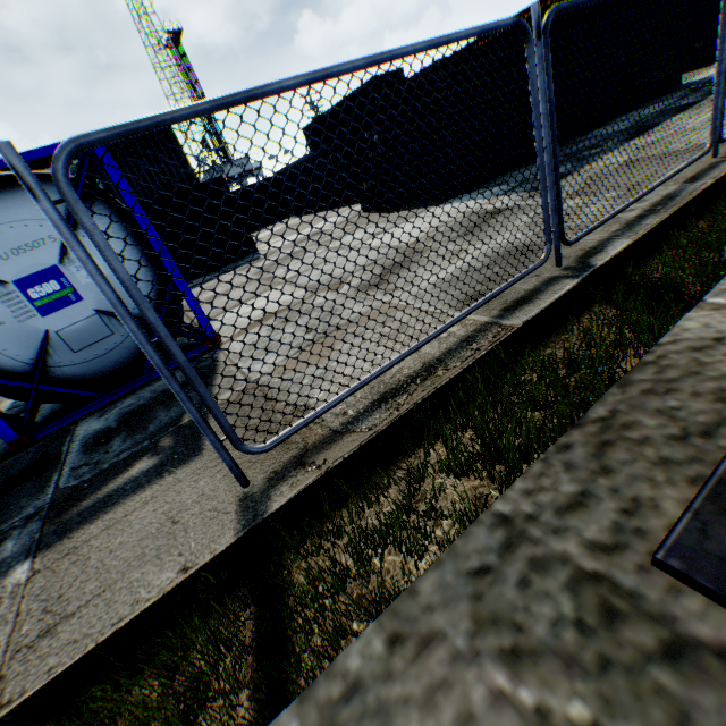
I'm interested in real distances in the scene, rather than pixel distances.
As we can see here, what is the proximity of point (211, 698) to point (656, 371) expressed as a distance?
2465 mm

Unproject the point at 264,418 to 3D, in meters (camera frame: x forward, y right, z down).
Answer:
(3.32, -0.90, 0.50)

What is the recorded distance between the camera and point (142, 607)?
2014 millimetres

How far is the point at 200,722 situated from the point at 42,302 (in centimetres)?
502

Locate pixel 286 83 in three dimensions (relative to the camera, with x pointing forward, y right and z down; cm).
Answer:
(209, -44, -161)

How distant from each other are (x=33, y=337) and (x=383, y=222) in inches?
326

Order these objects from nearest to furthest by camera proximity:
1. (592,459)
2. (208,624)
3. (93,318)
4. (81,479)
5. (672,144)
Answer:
(592,459), (208,624), (81,479), (93,318), (672,144)

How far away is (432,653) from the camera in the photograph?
963 millimetres

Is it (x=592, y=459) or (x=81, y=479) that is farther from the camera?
(x=81, y=479)

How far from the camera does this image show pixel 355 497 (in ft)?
7.79

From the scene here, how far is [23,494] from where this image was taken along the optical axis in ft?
12.0

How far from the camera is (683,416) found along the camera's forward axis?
131 cm

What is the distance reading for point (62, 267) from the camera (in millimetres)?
4586

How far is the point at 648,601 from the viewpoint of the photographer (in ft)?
2.97

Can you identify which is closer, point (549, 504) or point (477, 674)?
point (477, 674)

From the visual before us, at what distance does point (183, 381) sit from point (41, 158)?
3.06 metres

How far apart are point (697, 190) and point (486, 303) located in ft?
11.3

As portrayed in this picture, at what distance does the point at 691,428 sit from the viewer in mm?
1259

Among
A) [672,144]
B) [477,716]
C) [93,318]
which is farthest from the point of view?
[672,144]

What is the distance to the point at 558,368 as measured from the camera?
281 centimetres

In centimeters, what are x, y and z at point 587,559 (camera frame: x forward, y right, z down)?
(103, 63, 56)

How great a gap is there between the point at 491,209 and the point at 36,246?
7.32 metres

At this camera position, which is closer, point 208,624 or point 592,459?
point 592,459
